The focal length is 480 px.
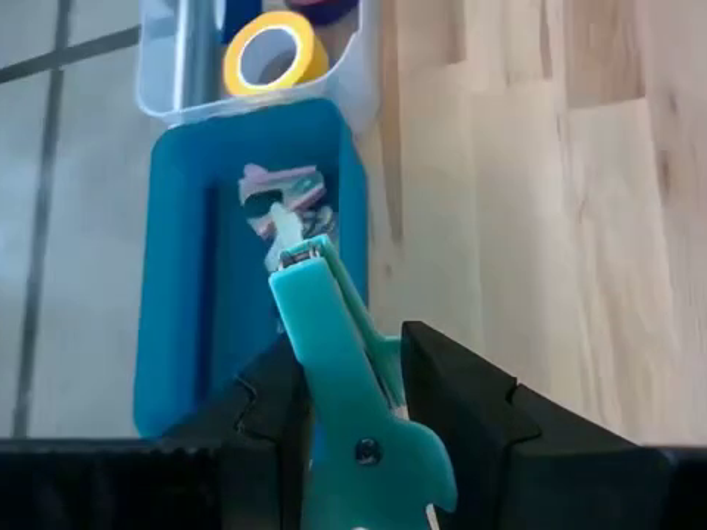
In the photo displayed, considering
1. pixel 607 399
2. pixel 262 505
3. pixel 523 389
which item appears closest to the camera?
pixel 262 505

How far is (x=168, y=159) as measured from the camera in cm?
29.6

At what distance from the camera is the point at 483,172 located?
0.945ft

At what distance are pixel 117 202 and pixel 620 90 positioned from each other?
5.116 feet

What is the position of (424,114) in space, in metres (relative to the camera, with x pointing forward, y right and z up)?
(0.306, 0.045, 0.095)

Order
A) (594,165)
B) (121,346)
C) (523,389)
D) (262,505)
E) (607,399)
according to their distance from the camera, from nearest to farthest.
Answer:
(262,505) → (523,389) → (607,399) → (594,165) → (121,346)

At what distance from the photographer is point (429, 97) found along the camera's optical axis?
0.307m

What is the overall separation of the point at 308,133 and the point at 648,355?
215 mm

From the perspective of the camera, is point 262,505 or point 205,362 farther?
point 205,362

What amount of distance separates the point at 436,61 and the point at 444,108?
0.034m

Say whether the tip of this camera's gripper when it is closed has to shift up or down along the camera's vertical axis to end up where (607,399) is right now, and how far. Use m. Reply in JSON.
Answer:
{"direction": "down", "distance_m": 0.048}

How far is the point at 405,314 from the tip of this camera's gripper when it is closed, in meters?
0.180

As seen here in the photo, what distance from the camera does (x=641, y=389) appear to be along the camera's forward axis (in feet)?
0.800

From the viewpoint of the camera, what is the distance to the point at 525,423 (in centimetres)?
6.4

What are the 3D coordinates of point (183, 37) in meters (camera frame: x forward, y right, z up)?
(0.350, -0.128, 0.172)

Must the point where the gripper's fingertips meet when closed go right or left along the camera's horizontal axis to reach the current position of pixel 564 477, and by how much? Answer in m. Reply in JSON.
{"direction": "right", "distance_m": 0.019}

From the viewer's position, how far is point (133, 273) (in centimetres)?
144.0

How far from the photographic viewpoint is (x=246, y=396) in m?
0.069

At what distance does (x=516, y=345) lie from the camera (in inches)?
10.45

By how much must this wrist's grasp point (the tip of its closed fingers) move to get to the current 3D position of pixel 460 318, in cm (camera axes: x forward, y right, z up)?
(16.8, 5.8, -1.1)

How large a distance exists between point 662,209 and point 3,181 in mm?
2142

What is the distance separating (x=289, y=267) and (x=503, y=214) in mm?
221

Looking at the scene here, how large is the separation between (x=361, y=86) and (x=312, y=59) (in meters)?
0.033

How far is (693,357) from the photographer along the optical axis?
9.44 inches

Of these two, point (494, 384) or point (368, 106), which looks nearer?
point (494, 384)

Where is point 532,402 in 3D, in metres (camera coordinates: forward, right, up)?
(0.070, 0.025, -0.020)

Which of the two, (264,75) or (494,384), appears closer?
(494,384)
